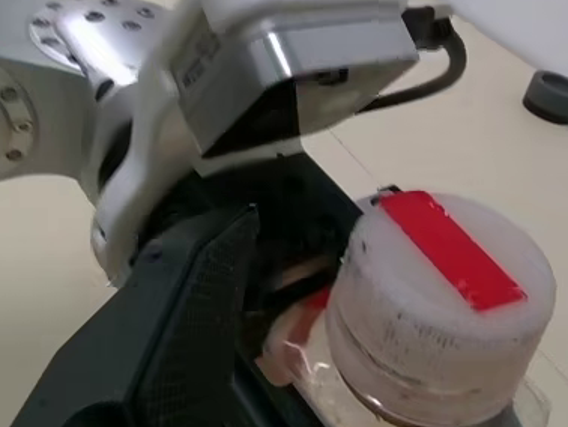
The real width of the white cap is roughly 36mm.
